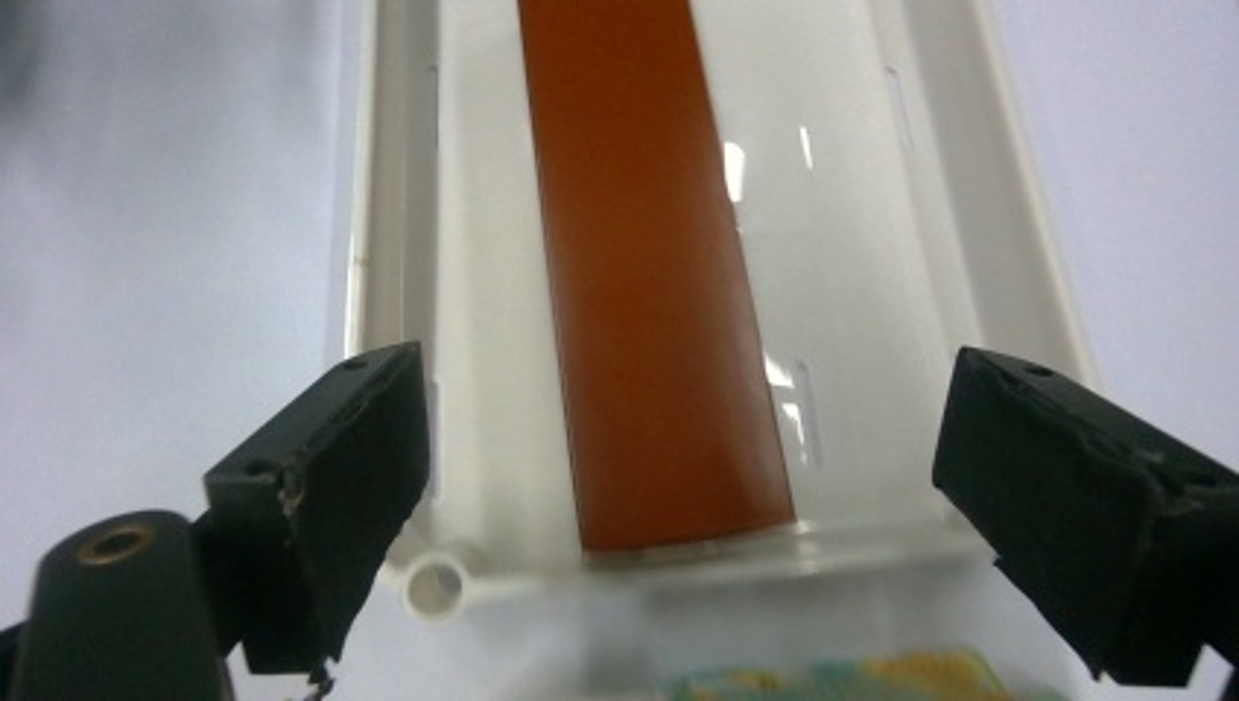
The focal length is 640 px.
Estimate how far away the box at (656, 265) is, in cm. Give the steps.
Actual size ~ 4.8 cm
Edges: (550, 279), (744, 255)
Apparent size = sqrt((744 - 550)**2 + (279 - 255)**2) = 195 px
Distance from the camera = focal length * actual size / apparent size = 640 * 4.8 / 195 = 15.8 cm
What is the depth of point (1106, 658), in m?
0.066
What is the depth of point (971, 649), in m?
0.196
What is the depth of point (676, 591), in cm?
19.2
